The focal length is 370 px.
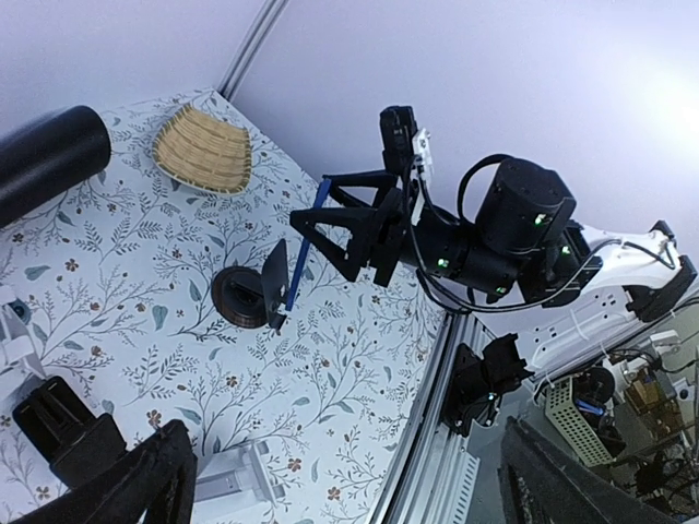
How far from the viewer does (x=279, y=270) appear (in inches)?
17.33

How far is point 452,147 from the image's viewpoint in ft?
2.148

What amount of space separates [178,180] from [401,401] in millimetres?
467

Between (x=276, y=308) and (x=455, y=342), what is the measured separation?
1.340ft

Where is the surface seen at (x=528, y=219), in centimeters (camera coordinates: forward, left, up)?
(25.0, -13.3, 2.7)

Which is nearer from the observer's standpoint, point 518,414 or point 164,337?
point 164,337

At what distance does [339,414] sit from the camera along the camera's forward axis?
46.5 cm

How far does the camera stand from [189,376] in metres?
0.379

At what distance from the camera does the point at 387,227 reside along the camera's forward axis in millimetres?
299

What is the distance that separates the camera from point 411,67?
61.4 centimetres

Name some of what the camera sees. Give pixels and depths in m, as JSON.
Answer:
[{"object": "black round-based phone stand", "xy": [243, 297], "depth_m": 0.471}]

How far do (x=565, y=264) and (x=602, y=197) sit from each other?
402 mm

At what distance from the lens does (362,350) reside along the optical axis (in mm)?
557

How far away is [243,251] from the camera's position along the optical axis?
532 millimetres

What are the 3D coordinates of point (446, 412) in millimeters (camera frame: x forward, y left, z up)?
(572, -168, -260)

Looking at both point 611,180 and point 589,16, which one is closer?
point 589,16

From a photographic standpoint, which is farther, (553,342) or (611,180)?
(611,180)

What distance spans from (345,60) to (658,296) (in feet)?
2.168
